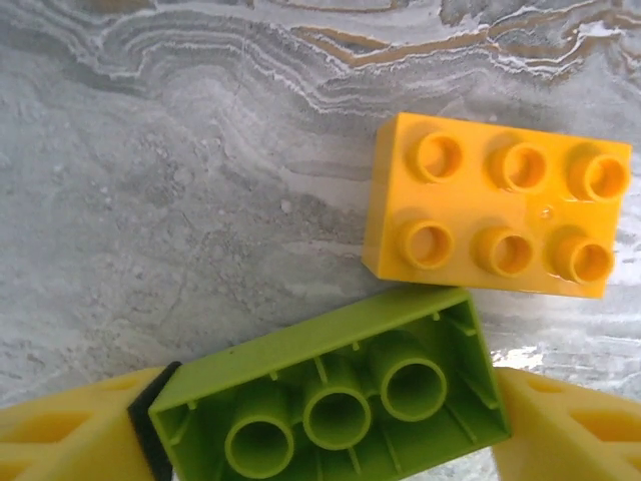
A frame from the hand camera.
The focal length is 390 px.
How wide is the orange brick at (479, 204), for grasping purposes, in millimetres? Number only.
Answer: 31
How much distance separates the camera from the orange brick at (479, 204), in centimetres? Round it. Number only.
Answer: 8
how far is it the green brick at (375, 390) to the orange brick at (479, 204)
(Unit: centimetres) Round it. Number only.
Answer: 4
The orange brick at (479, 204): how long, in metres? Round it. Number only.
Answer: 0.05
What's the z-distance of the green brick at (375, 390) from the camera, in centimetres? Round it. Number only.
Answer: 8
